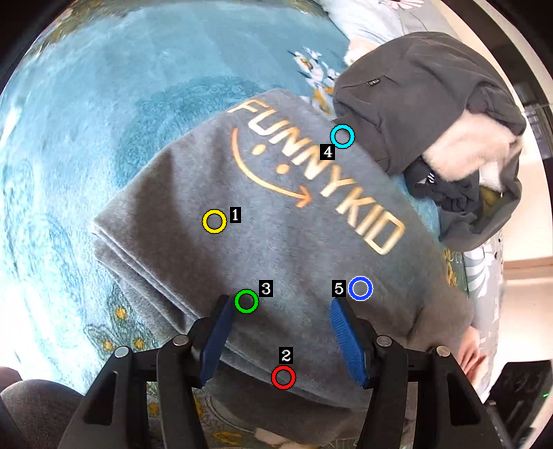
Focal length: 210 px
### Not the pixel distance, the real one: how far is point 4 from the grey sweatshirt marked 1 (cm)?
around 11.9 centimetres

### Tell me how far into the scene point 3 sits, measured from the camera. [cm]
around 11.5 centimetres

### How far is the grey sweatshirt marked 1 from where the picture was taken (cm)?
around 11.6 centimetres

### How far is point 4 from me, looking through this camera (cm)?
around 15.0 centimetres

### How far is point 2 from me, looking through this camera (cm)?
around 11.4 centimetres

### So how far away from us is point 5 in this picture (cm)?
around 12.7 centimetres

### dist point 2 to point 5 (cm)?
around 7.5 centimetres

